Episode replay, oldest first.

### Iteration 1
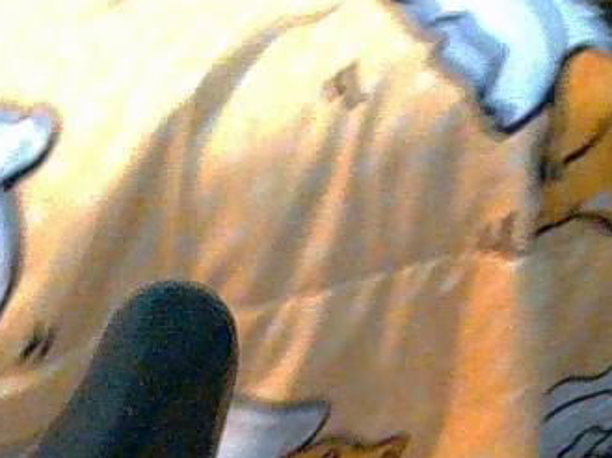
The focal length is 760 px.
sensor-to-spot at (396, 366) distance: 519 millimeters
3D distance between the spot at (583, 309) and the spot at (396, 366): 161 millimeters

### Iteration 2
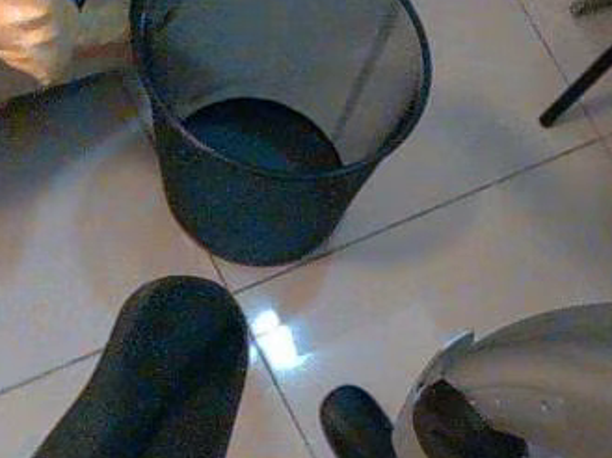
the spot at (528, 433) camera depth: 389 millimeters
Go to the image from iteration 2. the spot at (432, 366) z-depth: 477 millimeters
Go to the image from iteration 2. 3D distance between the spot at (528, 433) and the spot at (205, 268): 512 millimeters
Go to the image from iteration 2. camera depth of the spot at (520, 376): 377 millimeters
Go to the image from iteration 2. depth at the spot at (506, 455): 433 millimeters
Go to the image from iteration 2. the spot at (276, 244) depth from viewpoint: 812 millimeters
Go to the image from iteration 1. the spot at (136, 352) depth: 87 millimeters
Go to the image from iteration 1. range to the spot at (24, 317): 444 millimeters
